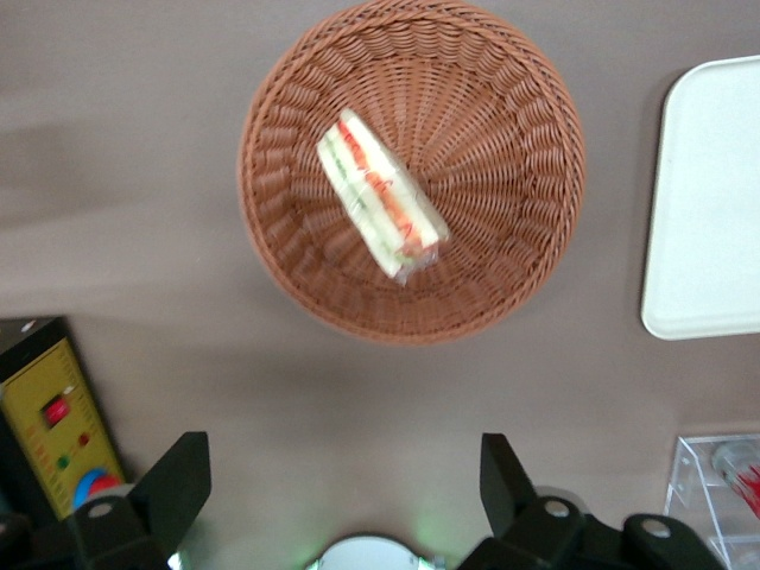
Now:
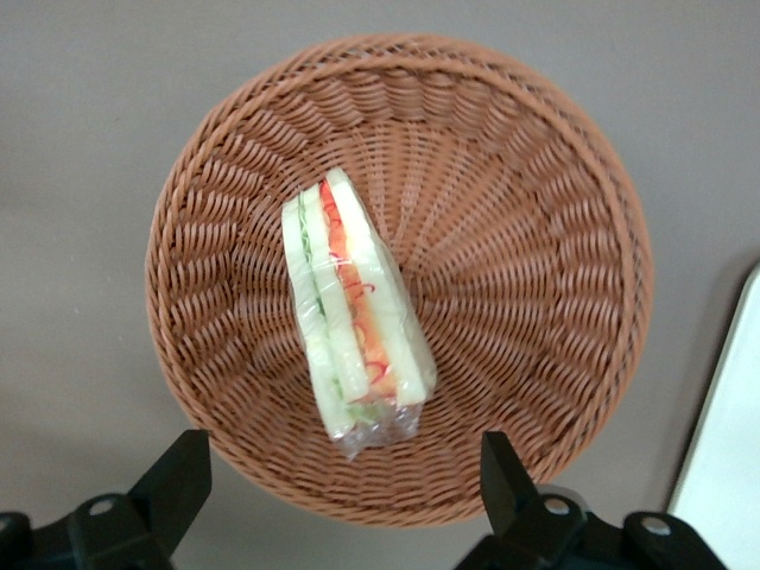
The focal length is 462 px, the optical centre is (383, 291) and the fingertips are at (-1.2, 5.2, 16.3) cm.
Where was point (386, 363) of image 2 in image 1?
[410, 224]
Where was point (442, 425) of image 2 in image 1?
[466, 268]
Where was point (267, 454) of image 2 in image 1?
[354, 314]
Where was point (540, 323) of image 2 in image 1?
[516, 177]
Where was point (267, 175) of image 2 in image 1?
[299, 126]
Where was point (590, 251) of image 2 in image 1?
[535, 115]
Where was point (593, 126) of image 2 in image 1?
[512, 27]
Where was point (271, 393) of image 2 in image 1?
[344, 277]
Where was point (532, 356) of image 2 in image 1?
[517, 203]
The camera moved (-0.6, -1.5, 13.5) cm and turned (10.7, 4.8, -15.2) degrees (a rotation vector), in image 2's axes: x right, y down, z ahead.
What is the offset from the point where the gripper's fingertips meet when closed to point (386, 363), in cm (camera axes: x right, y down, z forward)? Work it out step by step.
In image 1: (410, 224)
Lens distortion: small
Corrected for the turn = (410, 224) rotated by (-10.7, -4.8, 15.2) degrees = (377, 314)
Shift in y = 314 - 363 = -49 px
Pixels from centre = 314 - 291 = 23 px
Depth = (focal length · move down - pixels from centre · move ahead) / shift = (462 · (-1.5) - 23 · 13.5) / (-49) = (-693 - 310.5) / (-49) = -1003.5 / (-49) = 20.5 cm
Right of the camera = (x - centre x) · depth / focal length = (386 - 383) · 20.5 / 462 = 0.1 cm
Down from the camera = (y - centre y) · depth / focal length = (363 - 291) · 20.5 / 462 = 3.2 cm
From the fingertips = (right, down, depth) - fingertips = (0.1, 3.2, 20.5) - (-1.2, 5.2, 16.3) = (1.3, -2.0, 4.2) cm
Between the fingers? no
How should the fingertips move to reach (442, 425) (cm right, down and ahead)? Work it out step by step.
In image 1: (466, 268)
Lens distortion: small
Corrected for the turn = (466, 268) rotated by (-10.7, -4.8, 15.2) degrees = (419, 371)
Shift in y = 371 - 425 = -54 px
Pixels from centre = 371 - 291 = 80 px
Depth = (focal length · move down - pixels from centre · move ahead) / shift = (462 · (-1.5) - 80 · 13.5) / (-54) = (-693 - 1080) / (-54) = -1773 / (-54) = 32.8 cm
Right of the camera = (x - centre x) · depth / focal length = (442 - 383) · 32.8 / 462 = 4.2 cm
Down from the camera = (y - centre y) · depth / focal length = (425 - 291) · 32.8 / 462 = 9.5 cm
From the fingertips = (right, down, depth) - fingertips = (4.2, 9.5, 32.8) - (-1.2, 5.2, 16.3) = (5.4, 4.3, 16.5) cm
Between the fingers? no
